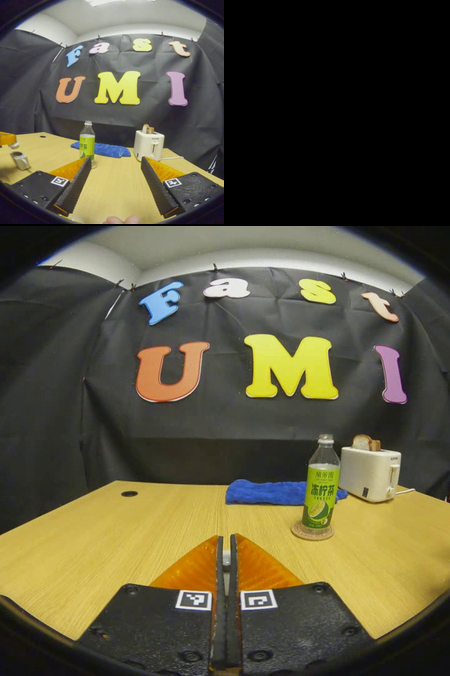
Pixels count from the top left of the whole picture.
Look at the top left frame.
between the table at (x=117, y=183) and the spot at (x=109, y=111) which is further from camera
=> spot at (x=109, y=111)
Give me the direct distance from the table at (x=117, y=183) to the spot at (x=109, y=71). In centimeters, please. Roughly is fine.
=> 88
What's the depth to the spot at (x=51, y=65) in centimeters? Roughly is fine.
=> 110
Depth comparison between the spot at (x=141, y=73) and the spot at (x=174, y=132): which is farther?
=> spot at (x=141, y=73)
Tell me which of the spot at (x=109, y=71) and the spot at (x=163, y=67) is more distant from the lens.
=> spot at (x=109, y=71)
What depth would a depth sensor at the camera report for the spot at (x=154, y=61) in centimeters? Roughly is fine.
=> 70
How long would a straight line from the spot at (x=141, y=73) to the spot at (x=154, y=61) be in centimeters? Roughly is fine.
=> 20
